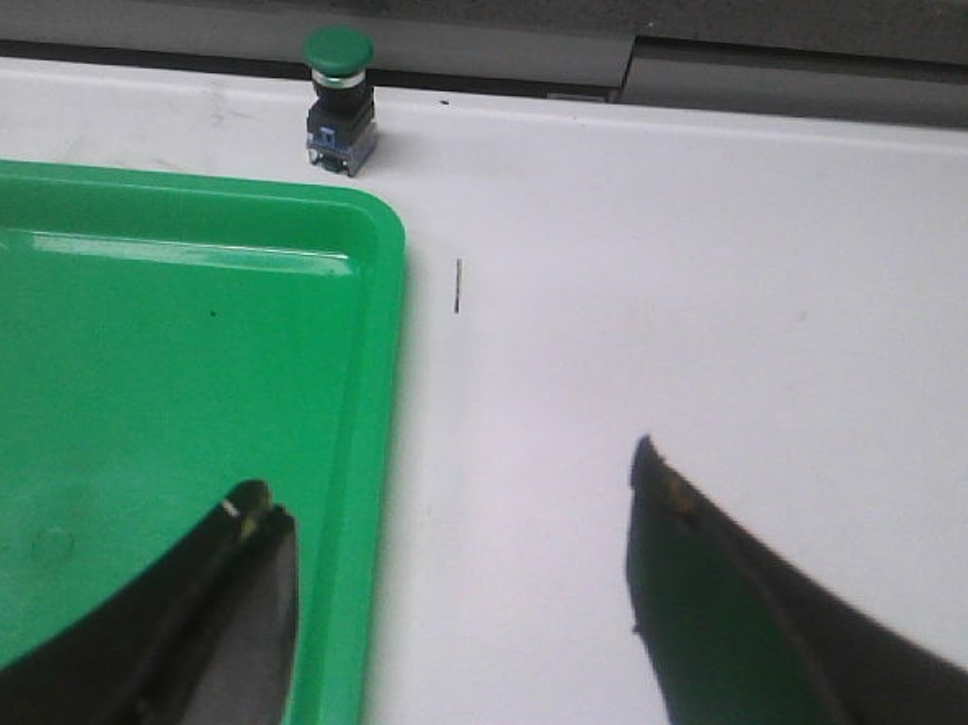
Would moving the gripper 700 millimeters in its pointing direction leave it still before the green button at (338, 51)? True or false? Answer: false
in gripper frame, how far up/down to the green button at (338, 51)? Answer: 0.051 meters up
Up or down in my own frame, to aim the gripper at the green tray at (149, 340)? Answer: down
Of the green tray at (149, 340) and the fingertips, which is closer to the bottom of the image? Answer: the fingertips
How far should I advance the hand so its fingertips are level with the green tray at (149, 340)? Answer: 0.264 meters
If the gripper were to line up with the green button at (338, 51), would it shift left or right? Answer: left
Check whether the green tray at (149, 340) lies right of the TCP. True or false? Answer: false
